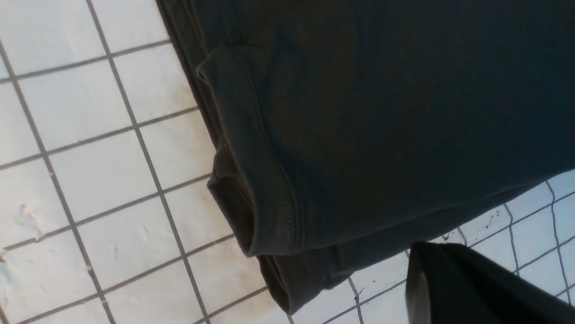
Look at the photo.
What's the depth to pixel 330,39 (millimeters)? Somewhere near 234 mm.
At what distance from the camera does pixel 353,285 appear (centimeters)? Depth: 28.0 cm.
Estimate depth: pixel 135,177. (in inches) 9.0 in.
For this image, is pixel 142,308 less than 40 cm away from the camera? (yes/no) Yes.
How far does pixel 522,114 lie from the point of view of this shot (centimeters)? It's roughly 27.4 cm from the lens.
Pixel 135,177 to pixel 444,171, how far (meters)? The distance is about 0.180 m.
